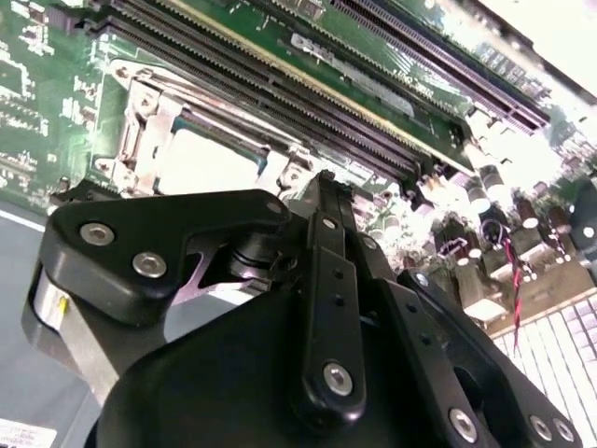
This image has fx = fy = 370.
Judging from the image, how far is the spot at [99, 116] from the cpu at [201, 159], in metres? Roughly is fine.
0.05 m
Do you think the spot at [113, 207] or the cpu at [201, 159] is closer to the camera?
The spot at [113, 207]
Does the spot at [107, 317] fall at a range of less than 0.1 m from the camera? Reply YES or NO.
YES
